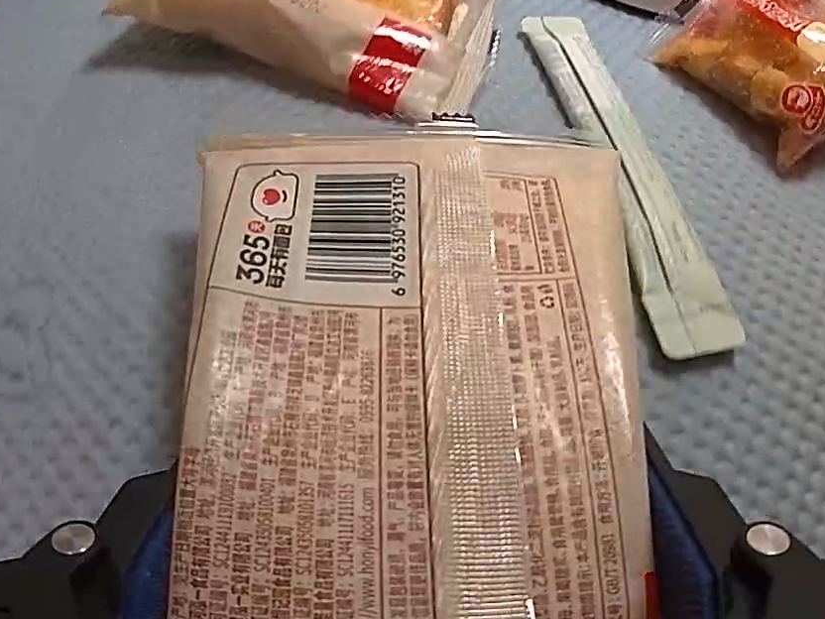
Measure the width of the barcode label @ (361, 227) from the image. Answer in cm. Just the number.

1.8

